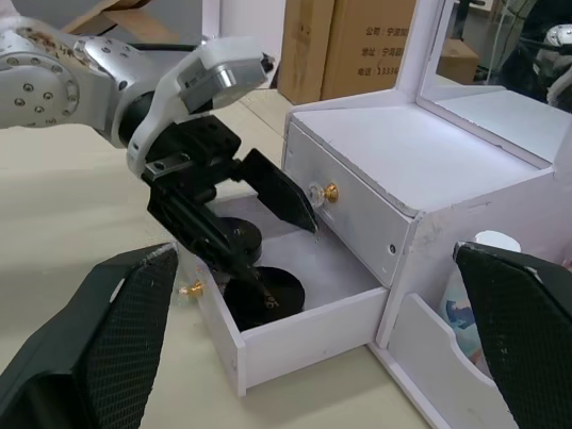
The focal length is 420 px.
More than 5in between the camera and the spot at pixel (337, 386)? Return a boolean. True
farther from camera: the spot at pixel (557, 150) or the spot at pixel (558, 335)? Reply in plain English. The spot at pixel (557, 150) sits farther back.
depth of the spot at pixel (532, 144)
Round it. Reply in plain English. Estimated at 11in.
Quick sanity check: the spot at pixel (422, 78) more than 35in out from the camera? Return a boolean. False
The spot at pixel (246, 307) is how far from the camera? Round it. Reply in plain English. Roughly 11in.
